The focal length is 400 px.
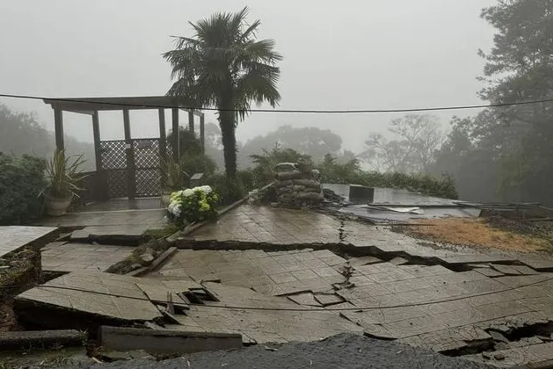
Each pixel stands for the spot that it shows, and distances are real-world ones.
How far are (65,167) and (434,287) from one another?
7854 mm

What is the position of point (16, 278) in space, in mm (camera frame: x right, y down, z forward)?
(-1980, 713, 3124)

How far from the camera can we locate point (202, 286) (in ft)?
12.9

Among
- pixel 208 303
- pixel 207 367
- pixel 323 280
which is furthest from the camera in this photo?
pixel 323 280

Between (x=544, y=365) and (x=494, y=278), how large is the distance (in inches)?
74.1

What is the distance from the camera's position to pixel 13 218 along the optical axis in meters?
7.57

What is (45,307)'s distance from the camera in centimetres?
272

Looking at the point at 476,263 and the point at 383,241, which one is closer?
the point at 476,263

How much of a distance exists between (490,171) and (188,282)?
82.0ft

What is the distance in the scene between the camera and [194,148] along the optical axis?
1222cm

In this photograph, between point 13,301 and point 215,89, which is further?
point 215,89

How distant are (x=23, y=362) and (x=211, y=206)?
5.17 m

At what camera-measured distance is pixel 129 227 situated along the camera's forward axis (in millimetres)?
6989

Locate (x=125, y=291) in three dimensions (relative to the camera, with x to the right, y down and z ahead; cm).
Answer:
(-124, 88, 333)

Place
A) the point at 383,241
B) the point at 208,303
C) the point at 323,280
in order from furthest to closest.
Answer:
the point at 383,241 → the point at 323,280 → the point at 208,303

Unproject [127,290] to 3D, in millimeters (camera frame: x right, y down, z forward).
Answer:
(-1234, 876, 3365)

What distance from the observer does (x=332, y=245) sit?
5852 mm

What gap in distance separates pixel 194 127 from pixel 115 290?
34.0 feet

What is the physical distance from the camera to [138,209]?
367 inches

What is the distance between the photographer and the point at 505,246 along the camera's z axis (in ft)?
19.7

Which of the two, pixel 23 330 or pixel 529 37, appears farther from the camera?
pixel 529 37

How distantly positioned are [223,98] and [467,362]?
30.7 ft

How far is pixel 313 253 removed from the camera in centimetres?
552
